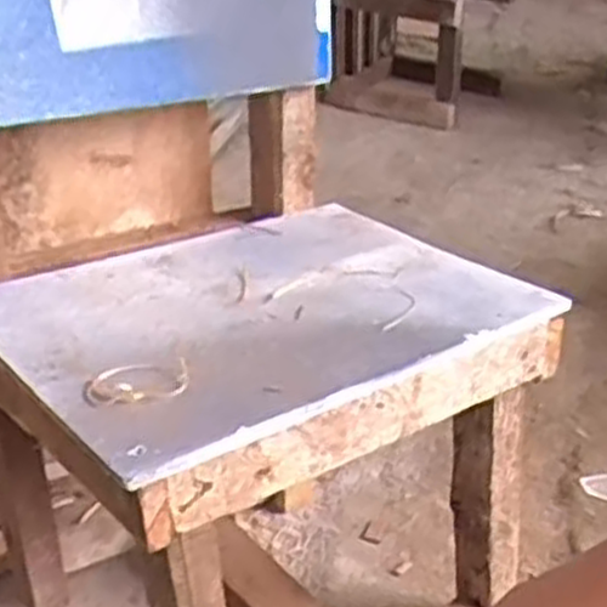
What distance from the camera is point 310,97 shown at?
958 mm

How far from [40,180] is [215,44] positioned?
20.8cm

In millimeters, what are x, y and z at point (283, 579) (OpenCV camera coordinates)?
(-21, 286, 960)

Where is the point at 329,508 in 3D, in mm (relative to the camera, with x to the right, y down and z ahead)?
(32, 253, 1147)

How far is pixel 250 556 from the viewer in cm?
98.2

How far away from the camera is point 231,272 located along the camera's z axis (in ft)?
2.867

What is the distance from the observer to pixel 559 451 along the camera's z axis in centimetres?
122.9

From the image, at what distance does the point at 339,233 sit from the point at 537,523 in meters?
0.453

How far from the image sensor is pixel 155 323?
0.783 m

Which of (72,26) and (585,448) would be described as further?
(585,448)

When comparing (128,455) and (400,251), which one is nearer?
(128,455)

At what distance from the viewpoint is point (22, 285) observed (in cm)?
84.1

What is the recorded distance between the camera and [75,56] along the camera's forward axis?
807 mm

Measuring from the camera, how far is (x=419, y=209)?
187.0 cm

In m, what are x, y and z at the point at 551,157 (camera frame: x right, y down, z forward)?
(0.549, -0.323, 2.061)

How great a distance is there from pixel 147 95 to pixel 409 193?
115.1 centimetres

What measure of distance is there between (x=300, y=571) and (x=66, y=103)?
1.841 feet

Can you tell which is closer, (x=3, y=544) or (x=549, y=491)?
(x=3, y=544)

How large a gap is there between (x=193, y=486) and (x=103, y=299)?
0.837 feet

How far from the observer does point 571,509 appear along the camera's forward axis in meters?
1.126

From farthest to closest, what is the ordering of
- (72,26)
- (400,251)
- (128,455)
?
(400,251), (72,26), (128,455)

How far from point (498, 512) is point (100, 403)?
0.396 metres

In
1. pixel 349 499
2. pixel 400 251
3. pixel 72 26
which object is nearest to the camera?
pixel 72 26
